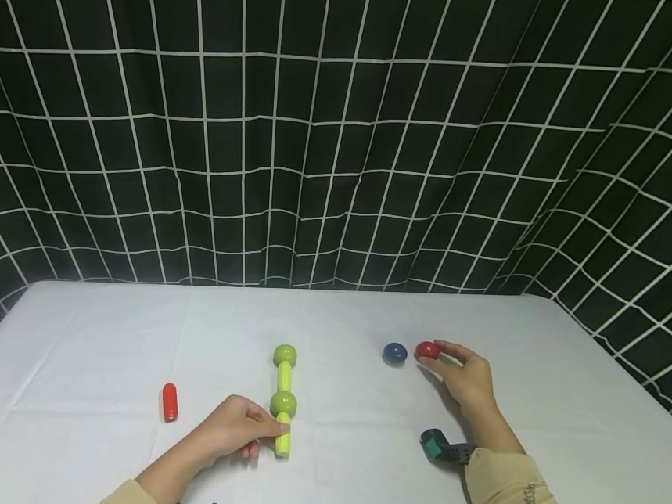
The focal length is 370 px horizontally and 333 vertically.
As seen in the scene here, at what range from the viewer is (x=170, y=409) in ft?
1.46

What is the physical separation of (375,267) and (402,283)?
8.2 centimetres

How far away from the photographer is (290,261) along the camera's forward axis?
2.264 ft

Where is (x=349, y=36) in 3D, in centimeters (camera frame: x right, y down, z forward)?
(1.5, -28.8, 46.0)

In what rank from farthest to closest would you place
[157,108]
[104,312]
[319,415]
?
[104,312] > [319,415] > [157,108]

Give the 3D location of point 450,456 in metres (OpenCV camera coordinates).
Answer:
(0.131, 0.264, 0.467)

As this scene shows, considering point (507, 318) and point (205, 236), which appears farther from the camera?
point (507, 318)

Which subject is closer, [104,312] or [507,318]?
[104,312]

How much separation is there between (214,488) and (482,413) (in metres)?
0.33

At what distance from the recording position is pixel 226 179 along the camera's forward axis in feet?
1.81

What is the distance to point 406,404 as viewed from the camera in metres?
0.54

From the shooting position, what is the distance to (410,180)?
62.4 centimetres

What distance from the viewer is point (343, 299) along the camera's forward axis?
716mm

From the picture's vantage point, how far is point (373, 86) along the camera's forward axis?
0.51 meters

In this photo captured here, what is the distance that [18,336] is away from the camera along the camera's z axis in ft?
1.59

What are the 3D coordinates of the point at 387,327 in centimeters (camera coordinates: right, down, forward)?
(8.6, 14.5, 67.0)

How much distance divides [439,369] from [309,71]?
1.571 ft

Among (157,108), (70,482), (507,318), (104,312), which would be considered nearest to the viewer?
(70,482)

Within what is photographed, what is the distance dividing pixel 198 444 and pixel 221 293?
321mm

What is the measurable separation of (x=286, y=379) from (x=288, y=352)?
46 millimetres

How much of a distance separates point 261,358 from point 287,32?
48.7cm

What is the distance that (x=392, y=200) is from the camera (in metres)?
0.64

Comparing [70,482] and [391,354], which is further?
[391,354]
